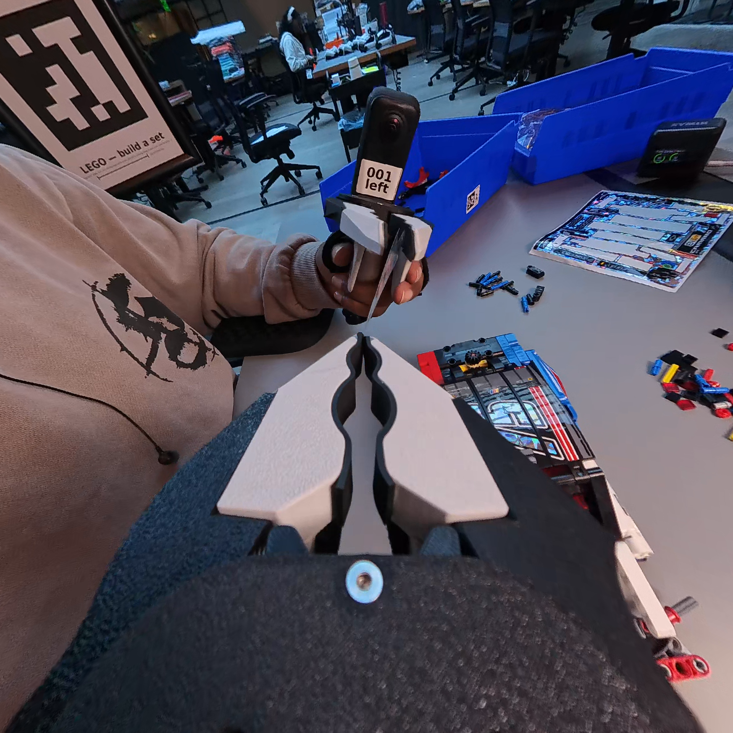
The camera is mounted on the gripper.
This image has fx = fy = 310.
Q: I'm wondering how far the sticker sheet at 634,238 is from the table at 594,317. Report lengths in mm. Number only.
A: 159
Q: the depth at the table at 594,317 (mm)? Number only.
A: 326
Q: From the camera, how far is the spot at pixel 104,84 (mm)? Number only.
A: 521
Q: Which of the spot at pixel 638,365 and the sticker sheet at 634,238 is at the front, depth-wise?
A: spot at pixel 638,365
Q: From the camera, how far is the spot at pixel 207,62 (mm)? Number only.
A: 3496
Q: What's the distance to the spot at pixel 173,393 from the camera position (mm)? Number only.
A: 303
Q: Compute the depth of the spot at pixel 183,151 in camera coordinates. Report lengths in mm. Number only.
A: 625
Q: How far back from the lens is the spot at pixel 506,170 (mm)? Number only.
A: 547
